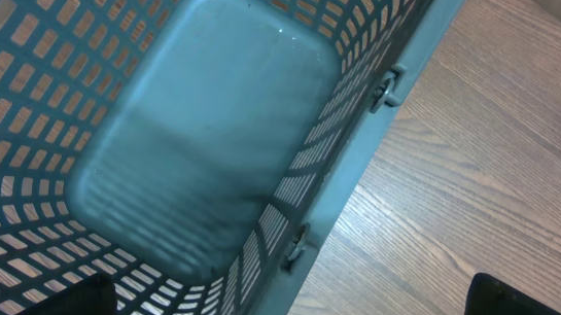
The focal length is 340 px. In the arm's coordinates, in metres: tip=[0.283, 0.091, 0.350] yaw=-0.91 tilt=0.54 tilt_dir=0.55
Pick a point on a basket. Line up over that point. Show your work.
Basket: pixel (168, 130)
Where the gripper would land: (272, 246)
Error right in the picture ≈ -0.131 m
Error up in the picture ≈ 0.118 m
Picture right, in the arm's axes = (cos(yaw), sin(yaw)) = (cos(-0.91), sin(-0.91)) = (0.614, -0.790)
Picture up, in the arm's axes = (-sin(yaw), cos(yaw)) = (0.790, 0.614)
Move = error right * picture right + error up * picture up = -0.131 * (0.614, -0.790) + 0.118 * (0.790, 0.614) = (0.013, 0.176) m
New position = tip + move = (0.283, 0.091) + (0.013, 0.176) = (0.296, 0.267) m
Distance to move = sqrt(0.013^2 + 0.176^2) = 0.176 m
Lined up to begin with (within 0.02 m)? 0.176 >= 0.02, so no
